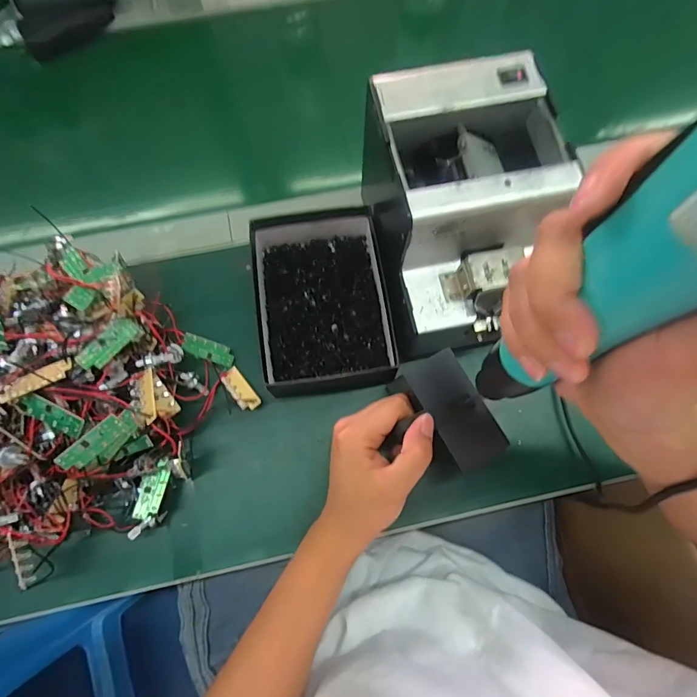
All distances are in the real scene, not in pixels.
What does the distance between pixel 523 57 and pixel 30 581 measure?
0.53 metres

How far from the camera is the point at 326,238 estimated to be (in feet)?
1.39

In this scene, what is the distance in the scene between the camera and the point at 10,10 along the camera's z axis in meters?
0.52

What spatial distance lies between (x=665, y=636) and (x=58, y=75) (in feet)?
3.22

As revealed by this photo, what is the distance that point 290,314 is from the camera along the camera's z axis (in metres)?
0.40

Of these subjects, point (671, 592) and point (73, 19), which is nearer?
point (671, 592)

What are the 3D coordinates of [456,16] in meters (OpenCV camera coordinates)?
(0.169, -0.522, 0.658)

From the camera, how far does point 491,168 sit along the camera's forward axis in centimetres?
31.8

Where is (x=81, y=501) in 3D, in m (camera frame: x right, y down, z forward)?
(-0.215, 0.123, 0.336)

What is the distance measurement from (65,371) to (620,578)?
581 mm

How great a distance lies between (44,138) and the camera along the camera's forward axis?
26.18 inches

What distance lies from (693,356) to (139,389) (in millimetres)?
340

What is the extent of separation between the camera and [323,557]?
30.4 centimetres

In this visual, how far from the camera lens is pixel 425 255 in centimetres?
33.3

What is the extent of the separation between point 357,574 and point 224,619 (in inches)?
6.54

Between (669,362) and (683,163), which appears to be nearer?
(683,163)

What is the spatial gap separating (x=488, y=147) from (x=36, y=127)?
0.70 m

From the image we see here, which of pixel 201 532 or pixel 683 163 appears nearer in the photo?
pixel 683 163

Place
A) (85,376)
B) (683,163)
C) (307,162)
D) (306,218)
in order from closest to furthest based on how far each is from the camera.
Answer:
1. (683,163)
2. (85,376)
3. (306,218)
4. (307,162)

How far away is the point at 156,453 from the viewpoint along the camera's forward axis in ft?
1.12

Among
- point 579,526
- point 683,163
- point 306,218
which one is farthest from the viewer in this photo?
point 579,526

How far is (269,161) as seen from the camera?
0.90 metres

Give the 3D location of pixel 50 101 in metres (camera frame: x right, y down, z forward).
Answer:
(-0.417, -0.346, 0.586)
